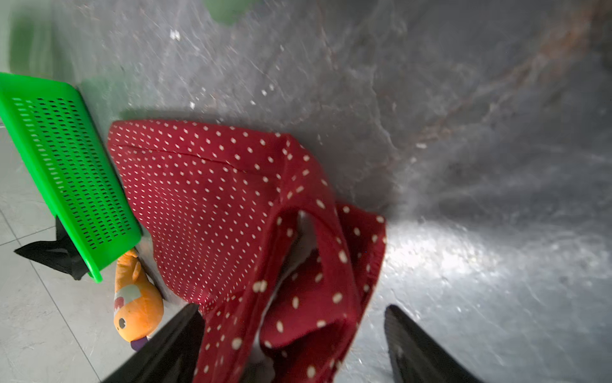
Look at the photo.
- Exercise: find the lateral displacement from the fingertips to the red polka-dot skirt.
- left: 7.0 cm
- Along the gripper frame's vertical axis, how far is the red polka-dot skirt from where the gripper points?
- up: 0.5 cm
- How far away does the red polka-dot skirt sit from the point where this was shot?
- 19.7 cm
